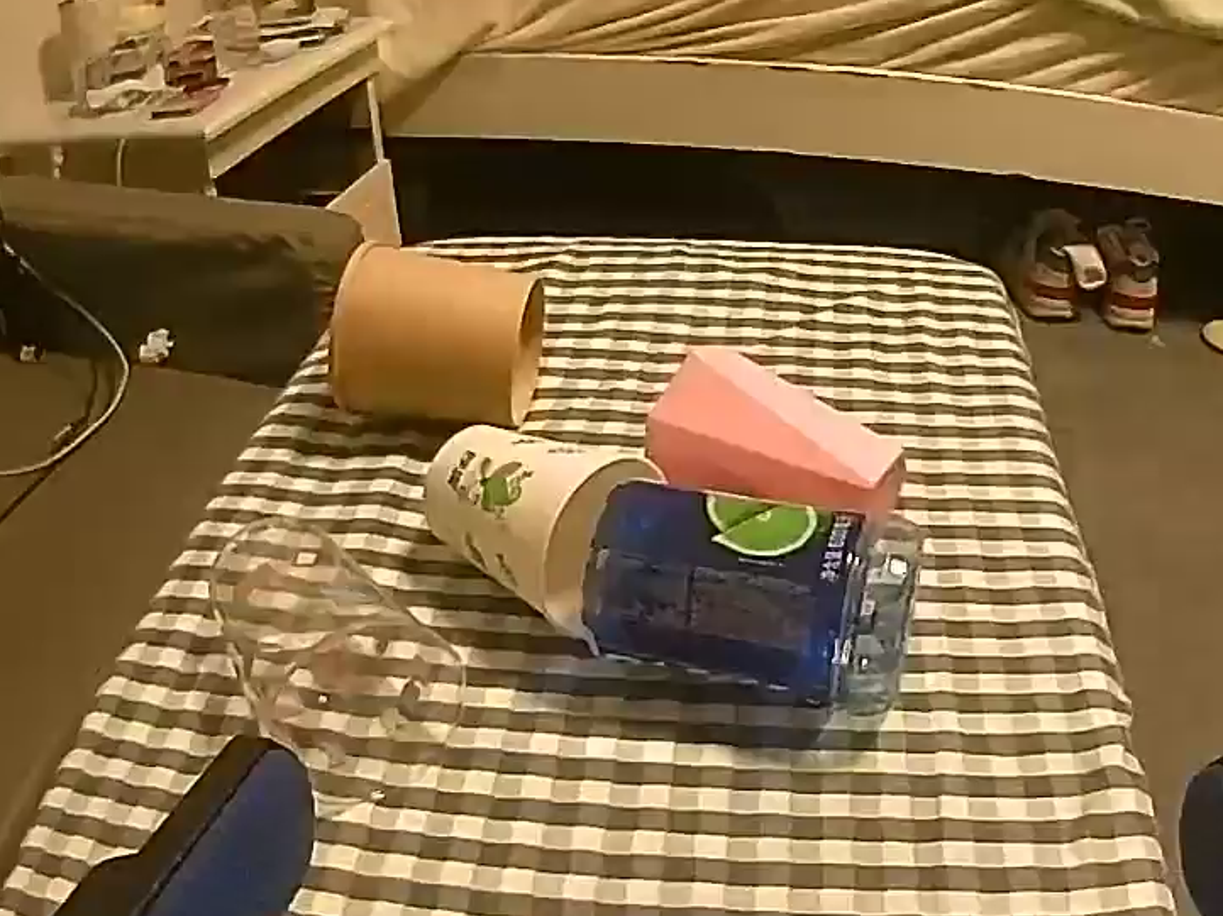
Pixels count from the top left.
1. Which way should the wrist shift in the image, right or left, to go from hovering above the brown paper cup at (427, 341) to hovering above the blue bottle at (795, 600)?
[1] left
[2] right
[2] right
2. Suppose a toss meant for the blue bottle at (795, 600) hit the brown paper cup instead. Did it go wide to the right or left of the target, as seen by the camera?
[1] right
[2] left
[2] left
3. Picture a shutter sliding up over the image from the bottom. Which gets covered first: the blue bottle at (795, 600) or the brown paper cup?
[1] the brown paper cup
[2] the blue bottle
[2] the blue bottle
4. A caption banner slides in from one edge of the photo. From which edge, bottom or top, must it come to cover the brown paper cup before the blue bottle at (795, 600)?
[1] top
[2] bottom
[1] top
